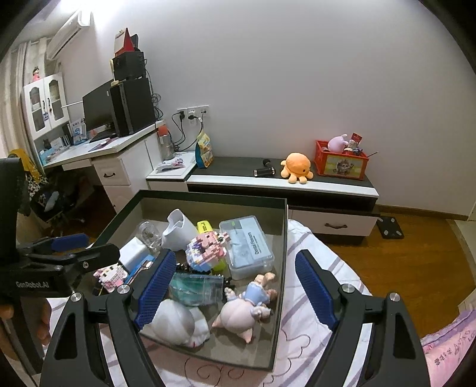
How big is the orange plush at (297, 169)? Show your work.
Physical size: about 15.6 cm
Endpoints: (297, 152), (297, 180)
Apparent size = 180 - 152 = 28 px
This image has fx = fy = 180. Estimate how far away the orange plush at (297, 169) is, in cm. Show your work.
Depth = focal length * physical size / apparent size = 180 * 15.6 / 28 = 100.3 cm
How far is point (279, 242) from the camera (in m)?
0.271
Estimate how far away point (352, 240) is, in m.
1.082
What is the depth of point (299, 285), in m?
0.215
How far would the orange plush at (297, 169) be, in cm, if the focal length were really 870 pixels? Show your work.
Depth = focal length * physical size / apparent size = 870 * 15.6 / 28 = 484.7 cm
